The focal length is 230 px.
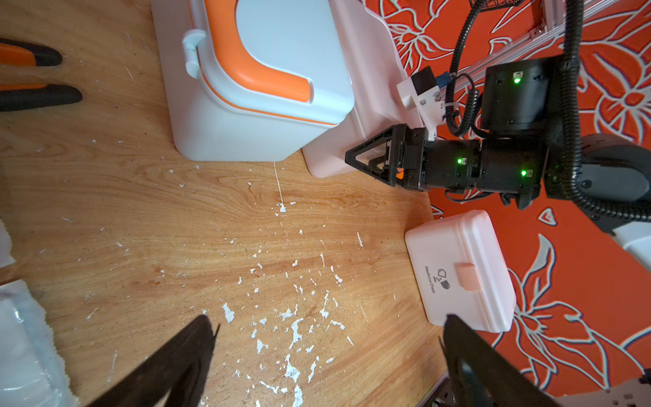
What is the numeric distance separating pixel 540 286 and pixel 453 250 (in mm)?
323

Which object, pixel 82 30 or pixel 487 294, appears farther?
pixel 487 294

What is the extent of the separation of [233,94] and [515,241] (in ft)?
2.474

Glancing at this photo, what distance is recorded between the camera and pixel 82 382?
172 millimetres

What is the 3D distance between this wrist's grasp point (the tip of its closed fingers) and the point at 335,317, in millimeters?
281

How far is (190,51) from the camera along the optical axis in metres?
0.161

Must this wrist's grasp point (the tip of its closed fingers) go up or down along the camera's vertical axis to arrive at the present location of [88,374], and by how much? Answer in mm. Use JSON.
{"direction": "down", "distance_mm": 77}

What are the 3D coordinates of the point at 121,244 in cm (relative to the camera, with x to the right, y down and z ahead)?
(-18.8, 4.0, 20.6)

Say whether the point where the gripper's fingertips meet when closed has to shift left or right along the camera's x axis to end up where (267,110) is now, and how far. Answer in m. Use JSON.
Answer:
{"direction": "left", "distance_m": 0.053}

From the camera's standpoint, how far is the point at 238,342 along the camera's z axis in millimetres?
250

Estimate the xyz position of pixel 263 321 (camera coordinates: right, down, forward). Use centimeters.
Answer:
(-7.9, 14.0, 27.3)

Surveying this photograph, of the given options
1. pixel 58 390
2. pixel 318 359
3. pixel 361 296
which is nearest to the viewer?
pixel 58 390

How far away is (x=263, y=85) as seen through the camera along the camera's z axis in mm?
173

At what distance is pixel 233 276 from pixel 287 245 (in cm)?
8.1

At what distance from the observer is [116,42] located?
0.243 metres

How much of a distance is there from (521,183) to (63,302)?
413mm

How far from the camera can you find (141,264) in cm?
21.2

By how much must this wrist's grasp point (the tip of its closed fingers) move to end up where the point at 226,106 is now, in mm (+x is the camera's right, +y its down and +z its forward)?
(-79, -116, 81)

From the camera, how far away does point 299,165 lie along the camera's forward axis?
0.379 metres

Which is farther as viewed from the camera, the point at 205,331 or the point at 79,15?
the point at 79,15

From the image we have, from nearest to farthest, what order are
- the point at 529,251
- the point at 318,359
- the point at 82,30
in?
the point at 82,30
the point at 318,359
the point at 529,251

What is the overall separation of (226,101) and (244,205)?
5.86 inches

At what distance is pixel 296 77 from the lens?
194 millimetres

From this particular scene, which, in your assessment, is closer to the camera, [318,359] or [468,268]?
[318,359]

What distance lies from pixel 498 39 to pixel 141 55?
801mm

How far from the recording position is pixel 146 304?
20.7 centimetres

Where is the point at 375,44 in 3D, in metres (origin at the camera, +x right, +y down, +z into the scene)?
(0.067, -0.206, 0.329)
